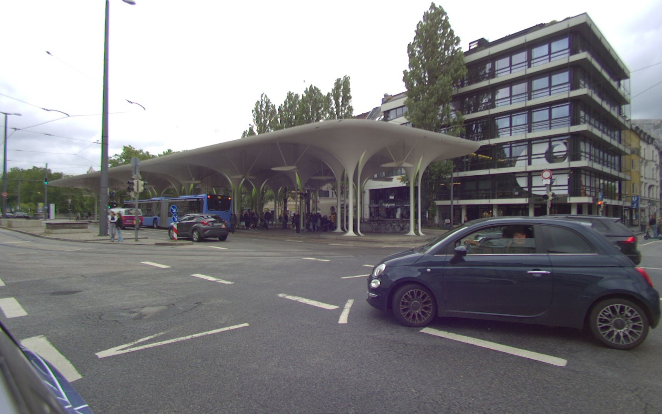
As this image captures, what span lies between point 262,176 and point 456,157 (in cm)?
2332

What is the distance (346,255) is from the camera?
14.6 m

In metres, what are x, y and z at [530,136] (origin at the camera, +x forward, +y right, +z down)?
(38.38, 22.80, -7.50)

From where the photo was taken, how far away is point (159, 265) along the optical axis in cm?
1079

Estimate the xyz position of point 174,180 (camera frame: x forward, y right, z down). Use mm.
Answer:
(41086, -18077, -2930)

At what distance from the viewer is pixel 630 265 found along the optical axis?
388 centimetres

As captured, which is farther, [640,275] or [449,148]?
[449,148]

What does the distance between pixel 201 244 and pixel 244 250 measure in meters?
3.35

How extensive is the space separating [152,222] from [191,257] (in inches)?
941

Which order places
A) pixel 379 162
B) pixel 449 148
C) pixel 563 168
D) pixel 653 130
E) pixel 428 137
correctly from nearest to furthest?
pixel 428 137 → pixel 449 148 → pixel 379 162 → pixel 563 168 → pixel 653 130

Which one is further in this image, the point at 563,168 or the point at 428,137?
the point at 563,168

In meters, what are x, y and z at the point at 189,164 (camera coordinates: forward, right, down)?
(31.70, -12.57, -3.67)

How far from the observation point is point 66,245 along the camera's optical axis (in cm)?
1778

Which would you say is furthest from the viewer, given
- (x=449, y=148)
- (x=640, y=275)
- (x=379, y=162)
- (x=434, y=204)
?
(x=434, y=204)

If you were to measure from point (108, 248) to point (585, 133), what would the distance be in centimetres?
4232

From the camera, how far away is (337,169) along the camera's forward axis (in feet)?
94.4

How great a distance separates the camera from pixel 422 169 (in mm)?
25677

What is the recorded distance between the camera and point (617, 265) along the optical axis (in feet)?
13.0

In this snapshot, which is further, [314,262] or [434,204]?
[434,204]

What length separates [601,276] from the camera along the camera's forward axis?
393 centimetres

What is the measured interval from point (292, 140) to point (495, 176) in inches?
1175

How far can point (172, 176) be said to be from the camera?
39.7 m

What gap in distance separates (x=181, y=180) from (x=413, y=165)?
2801 centimetres
